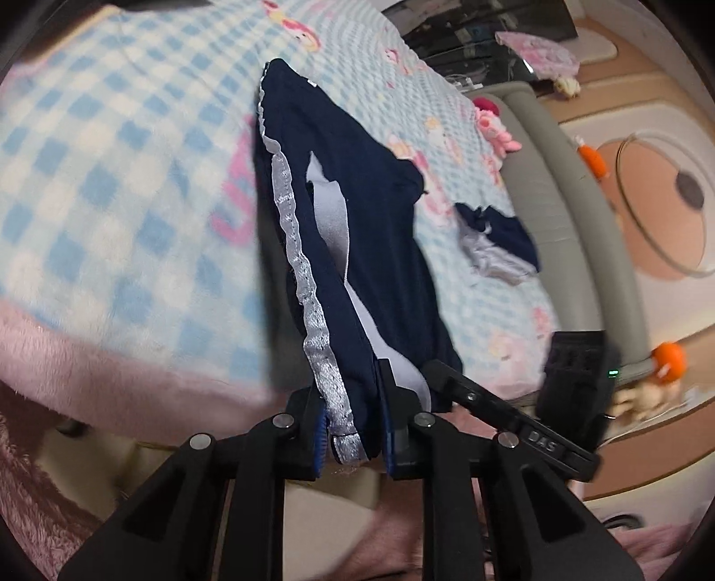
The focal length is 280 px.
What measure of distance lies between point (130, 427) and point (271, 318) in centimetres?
8.6

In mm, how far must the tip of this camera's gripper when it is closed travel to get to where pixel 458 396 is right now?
86

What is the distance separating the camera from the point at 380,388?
0.333 feet

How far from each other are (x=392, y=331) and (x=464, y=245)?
0.370m

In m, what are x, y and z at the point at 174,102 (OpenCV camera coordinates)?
(-0.096, -0.106, 0.098)

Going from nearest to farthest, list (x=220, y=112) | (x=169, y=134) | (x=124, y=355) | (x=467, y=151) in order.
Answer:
(x=124, y=355), (x=169, y=134), (x=220, y=112), (x=467, y=151)

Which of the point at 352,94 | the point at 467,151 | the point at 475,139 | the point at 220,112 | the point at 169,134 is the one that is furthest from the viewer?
the point at 475,139

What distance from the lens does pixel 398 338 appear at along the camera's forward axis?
0.175 m

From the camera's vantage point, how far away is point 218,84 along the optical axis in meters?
0.127

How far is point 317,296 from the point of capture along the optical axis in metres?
0.112

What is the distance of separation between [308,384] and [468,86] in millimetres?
1732

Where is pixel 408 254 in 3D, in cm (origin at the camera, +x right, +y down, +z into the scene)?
(4.5, -3.3, 21.3)

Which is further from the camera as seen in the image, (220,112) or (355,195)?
(355,195)

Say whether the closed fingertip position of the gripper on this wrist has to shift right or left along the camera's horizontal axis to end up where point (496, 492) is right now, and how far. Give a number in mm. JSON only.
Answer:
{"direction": "right", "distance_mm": 39}

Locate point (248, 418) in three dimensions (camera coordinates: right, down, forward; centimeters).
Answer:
(-4.8, 5.7, 11.4)

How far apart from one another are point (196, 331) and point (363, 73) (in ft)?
1.584

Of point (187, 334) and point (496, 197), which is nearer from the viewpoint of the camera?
point (187, 334)

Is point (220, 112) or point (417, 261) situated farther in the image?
point (417, 261)

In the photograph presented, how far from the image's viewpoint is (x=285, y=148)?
144 millimetres

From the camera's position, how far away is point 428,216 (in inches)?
14.20

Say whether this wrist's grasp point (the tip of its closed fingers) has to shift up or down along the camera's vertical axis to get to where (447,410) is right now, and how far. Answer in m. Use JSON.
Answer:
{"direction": "down", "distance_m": 0.046}

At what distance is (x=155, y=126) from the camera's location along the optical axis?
8.7 centimetres

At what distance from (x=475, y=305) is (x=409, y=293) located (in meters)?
0.263

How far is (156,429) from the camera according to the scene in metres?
0.079

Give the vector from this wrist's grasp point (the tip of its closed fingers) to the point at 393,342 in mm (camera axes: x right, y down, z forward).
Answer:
(26, -7, 39)

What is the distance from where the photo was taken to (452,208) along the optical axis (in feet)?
1.628

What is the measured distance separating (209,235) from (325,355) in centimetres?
7.4
